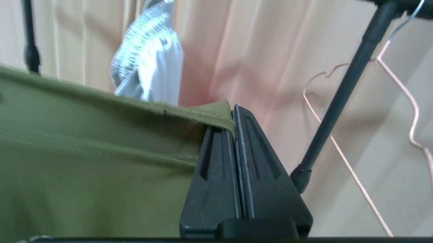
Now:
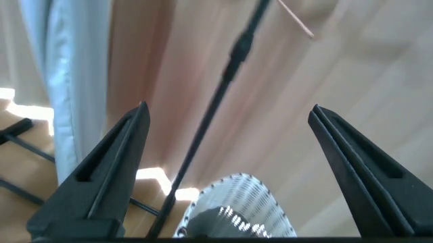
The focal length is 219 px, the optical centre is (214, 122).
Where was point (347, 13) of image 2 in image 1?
[396, 117]
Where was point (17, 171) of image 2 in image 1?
out of view
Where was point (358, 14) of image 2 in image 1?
[409, 117]
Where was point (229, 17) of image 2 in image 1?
[272, 127]
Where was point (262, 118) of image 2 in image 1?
[317, 218]
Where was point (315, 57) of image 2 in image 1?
[368, 159]
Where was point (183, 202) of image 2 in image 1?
out of view
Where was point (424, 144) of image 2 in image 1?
out of view
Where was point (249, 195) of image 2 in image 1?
out of view
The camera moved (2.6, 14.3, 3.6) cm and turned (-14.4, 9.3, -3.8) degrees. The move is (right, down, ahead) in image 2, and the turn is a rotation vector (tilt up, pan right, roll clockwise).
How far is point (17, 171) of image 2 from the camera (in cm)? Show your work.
Match in image 1: out of view, so can't triangulate
Depth by eye ≈ 78.8 cm
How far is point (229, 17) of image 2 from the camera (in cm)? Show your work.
Match in image 1: (272, 127)
Lens distortion: small
Without the rotation = (272, 127) rotated by (14.4, -9.3, 3.8) degrees = (237, 74)
Shift in y = 74 - 17 = 57 px
Pixels from centre = 74 - 122 = -48 px
Depth = (focal length · move down - pixels from centre · move ahead) / shift = (219 · 14.3 - (-48) · 3.6) / 57 = (3131.7 - (-172.8)) / 57 = 3304.5 / 57 = 58.0 cm
